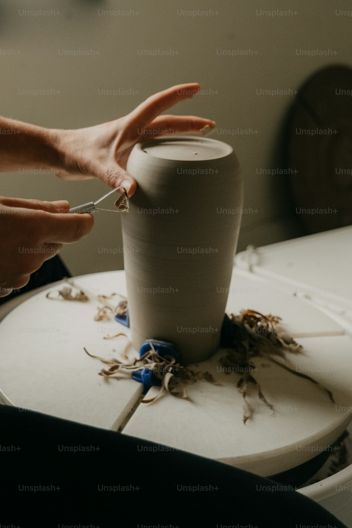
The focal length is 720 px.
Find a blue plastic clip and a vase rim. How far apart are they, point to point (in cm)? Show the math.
Blue plastic clip: pixel (160, 351), depth ≈ 73.6 cm
Vase rim: pixel (184, 148), depth ≈ 72.4 cm
Difference in the image plane ≈ 20.7 cm
Depth difference = 73.6 - 72.4 = 1.2 cm
Total distance = sqrt(difference in the image plane^2 + depth difference^2) = sqrt(20.7^2 + 1.2^2) = 20.7 cm
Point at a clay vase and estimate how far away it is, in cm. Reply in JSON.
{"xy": [181, 242], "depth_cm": 69.5}
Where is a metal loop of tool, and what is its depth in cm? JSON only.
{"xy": [93, 207], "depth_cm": 70.1}
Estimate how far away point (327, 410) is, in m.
0.69
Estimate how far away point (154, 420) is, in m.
0.66
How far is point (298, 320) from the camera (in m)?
0.84
